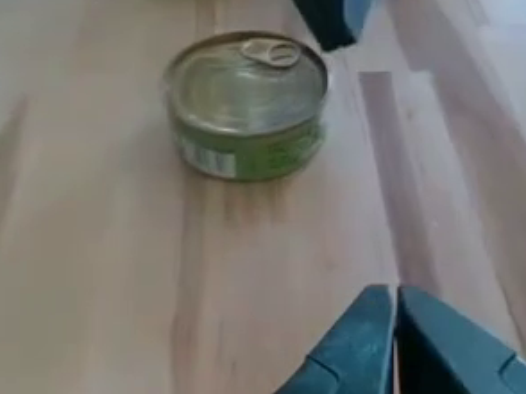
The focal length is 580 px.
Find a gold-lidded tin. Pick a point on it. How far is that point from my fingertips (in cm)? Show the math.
Where the fingertips would meet: pixel (402, 308), depth ≈ 10.9 cm
Gold-lidded tin: pixel (249, 101), depth ≈ 28.7 cm
Ahead = object depth − fingertip depth = 28.7 − 10.9 = 17.8 cm
Right of the fingertips ≈ -5.8 cm
Down from the fingertips ≈ -7.1 cm
Distance = √(ahead² + right² + down²) = √(17.8² + (-5.8)² + (-7.1)²) = 20.0 cm
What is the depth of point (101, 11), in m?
0.388
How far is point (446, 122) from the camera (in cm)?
33.0
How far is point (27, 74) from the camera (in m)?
0.342
